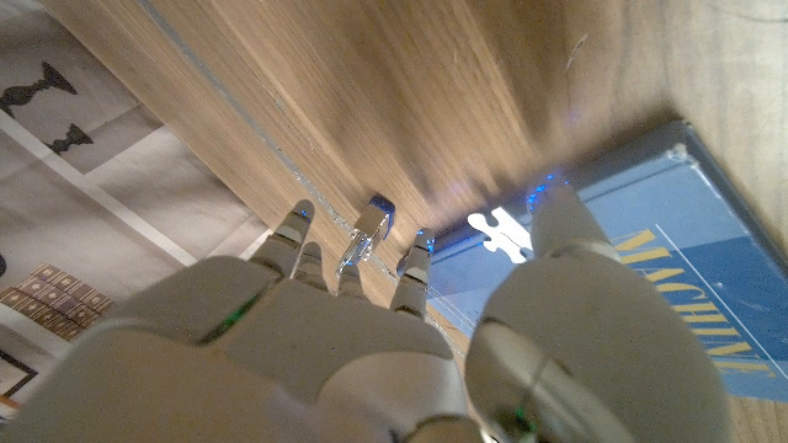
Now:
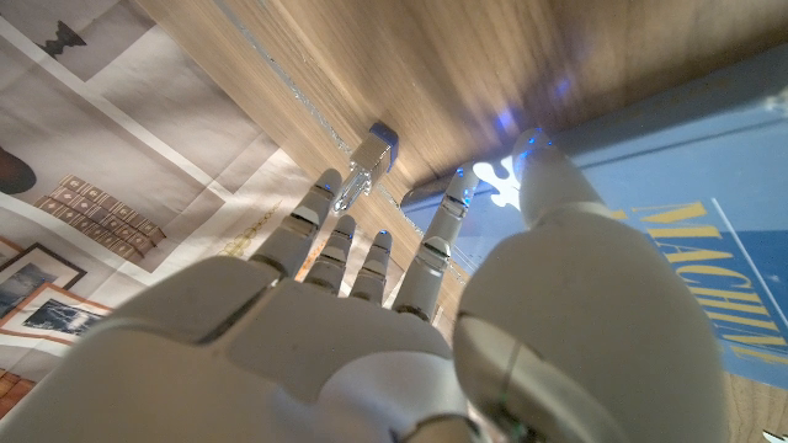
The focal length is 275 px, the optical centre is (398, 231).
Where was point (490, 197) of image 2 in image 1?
[482, 243]
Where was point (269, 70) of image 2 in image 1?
[274, 158]
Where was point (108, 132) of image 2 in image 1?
[98, 219]
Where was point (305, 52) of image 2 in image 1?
[314, 142]
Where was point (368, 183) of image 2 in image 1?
[369, 249]
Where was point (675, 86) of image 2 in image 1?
[610, 152]
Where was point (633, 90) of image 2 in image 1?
[582, 156]
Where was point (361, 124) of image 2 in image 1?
[360, 199]
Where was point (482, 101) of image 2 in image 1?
[469, 171]
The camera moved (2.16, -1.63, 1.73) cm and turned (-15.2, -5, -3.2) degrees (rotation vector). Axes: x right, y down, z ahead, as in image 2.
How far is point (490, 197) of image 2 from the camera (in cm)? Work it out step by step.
In image 1: (482, 243)
Lens distortion: small
Without the rotation = (482, 243) rotated by (15.2, 5, 3.2) degrees = (513, 174)
Shift in x = 513 - 490 = 23 px
Pixels from centre = 513 - 398 = 115 px
Depth = (focal length · move right - pixels from centre · move ahead) / shift = (275 · 2.16 - 115 · 1.73) / 23 = (594 - 198.95) / 23 = 395.05 / 23 = 17.2 cm
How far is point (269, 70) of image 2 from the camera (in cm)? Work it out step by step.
In image 1: (274, 158)
Lens distortion: small, but non-square pixels can throw off triangulation
Depth by eye ≈ 28.3 cm
